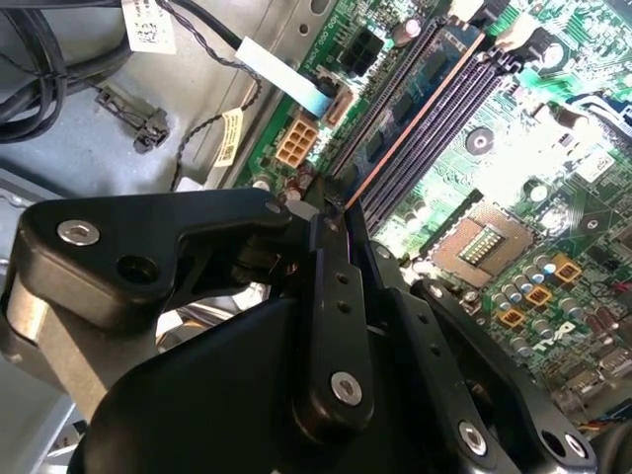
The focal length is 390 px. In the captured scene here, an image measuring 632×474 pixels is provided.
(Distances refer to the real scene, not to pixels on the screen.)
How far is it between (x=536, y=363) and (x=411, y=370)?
20.2cm

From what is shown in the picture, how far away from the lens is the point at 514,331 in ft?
0.733

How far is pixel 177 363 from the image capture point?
63 millimetres

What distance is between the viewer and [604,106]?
158mm

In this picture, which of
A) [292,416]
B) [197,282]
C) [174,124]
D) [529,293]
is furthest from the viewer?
[529,293]

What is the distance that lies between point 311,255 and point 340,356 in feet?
0.121

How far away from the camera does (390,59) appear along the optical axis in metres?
0.150

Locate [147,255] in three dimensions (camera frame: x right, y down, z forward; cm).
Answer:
(-3.2, 0.4, 7.5)

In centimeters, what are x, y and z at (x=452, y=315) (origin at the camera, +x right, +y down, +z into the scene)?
(3.9, 2.2, 11.0)

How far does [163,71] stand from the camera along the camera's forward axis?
0.168 meters

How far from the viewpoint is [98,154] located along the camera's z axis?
0.188m

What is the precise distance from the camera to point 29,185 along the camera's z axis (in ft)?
0.576

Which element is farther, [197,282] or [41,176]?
[41,176]

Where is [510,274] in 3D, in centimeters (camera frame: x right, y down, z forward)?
(10.2, 2.0, 20.3)

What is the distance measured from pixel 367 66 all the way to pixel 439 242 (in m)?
0.092

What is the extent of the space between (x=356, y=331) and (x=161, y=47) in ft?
0.340

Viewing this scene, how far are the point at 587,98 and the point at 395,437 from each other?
6.29 inches

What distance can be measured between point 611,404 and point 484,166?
0.167 m

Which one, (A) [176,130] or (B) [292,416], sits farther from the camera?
(A) [176,130]

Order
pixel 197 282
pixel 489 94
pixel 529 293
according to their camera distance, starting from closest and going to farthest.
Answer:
pixel 197 282
pixel 489 94
pixel 529 293

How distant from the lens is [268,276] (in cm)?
11.5

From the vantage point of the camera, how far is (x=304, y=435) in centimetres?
6.2

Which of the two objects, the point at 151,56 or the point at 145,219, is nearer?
the point at 145,219
